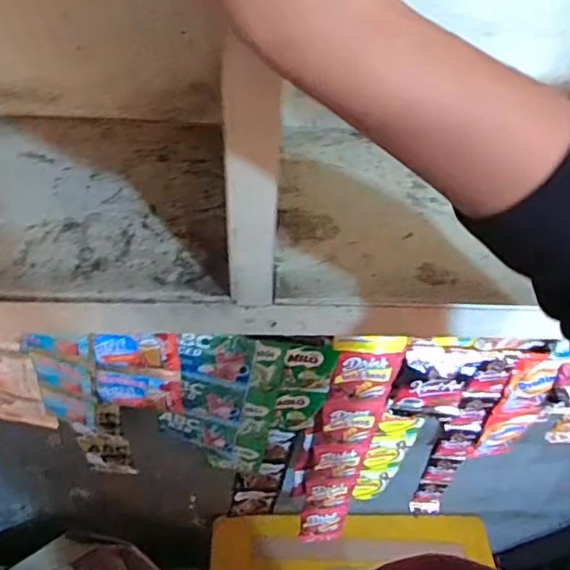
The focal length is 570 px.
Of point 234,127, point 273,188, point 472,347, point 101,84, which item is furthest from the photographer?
point 472,347

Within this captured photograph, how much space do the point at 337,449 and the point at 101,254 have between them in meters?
0.552

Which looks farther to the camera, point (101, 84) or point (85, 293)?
point (101, 84)

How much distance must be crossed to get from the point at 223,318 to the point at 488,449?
596 mm

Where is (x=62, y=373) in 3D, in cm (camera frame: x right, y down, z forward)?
(-28.6, 11.4, 73.5)

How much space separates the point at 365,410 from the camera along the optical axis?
811mm

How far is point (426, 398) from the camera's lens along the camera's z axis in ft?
2.507

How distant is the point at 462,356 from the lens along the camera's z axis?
0.719m

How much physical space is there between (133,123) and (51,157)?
0.094 meters

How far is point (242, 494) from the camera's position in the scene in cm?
107.2

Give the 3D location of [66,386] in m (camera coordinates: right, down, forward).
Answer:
(-0.289, 0.134, 0.756)

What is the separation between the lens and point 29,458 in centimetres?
129.0

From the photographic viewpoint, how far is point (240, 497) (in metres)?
1.071

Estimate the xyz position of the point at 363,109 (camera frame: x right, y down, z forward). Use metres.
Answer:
(0.032, -0.071, 0.232)

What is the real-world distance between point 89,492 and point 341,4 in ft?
4.795

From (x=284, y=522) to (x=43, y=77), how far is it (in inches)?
49.49

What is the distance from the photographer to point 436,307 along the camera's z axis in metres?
0.464

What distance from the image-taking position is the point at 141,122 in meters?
0.609

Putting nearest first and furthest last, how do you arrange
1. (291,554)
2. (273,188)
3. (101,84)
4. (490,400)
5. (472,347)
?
1. (273,188)
2. (101,84)
3. (472,347)
4. (490,400)
5. (291,554)

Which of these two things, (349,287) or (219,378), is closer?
(349,287)

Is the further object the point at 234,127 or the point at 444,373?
the point at 444,373

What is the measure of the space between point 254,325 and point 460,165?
252 mm

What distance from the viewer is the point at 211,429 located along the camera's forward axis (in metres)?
0.812
